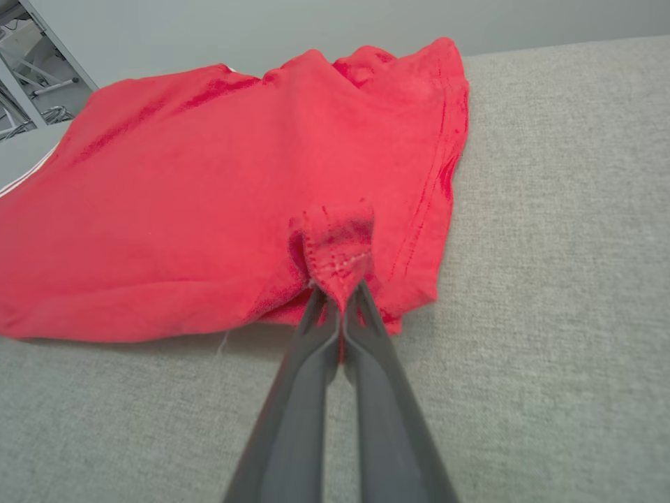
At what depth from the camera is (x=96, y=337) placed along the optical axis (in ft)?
0.586

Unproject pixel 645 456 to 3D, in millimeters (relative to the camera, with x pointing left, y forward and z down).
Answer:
(-99, 105, 65)

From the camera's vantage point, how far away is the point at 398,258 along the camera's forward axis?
5.99 inches

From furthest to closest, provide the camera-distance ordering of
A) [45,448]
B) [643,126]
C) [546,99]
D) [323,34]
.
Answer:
[323,34], [546,99], [643,126], [45,448]

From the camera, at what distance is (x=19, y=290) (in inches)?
8.20

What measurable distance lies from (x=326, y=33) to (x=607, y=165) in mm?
445

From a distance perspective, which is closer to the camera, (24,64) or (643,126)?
(643,126)

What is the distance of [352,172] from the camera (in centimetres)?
19.5

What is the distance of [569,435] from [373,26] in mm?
511

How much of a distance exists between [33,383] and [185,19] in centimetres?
58.0

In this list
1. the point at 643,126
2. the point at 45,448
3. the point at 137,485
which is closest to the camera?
the point at 137,485

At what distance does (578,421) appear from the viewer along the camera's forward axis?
115 mm

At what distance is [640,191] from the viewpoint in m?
0.160

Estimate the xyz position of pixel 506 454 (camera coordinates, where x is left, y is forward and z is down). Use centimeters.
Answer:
(-5.8, 11.6, 6.9)

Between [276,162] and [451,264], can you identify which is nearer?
[451,264]

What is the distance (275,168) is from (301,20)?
0.395m

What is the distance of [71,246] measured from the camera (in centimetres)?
22.4

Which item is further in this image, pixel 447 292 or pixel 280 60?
pixel 280 60

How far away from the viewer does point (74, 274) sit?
0.206 meters

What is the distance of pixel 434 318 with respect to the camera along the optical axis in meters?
0.147

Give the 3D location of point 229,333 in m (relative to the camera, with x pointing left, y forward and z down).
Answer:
(0.052, 0.166, 0.040)

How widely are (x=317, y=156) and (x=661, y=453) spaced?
19.3cm
